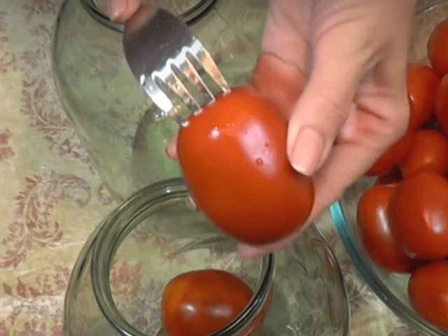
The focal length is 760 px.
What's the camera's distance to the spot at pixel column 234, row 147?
about 0.29 meters

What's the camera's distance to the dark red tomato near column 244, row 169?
about 0.29 meters

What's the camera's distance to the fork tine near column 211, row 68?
about 0.30 meters

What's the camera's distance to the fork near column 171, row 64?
about 0.31 meters

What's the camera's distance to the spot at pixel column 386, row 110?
about 0.38 meters

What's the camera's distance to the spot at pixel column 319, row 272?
about 0.35 meters

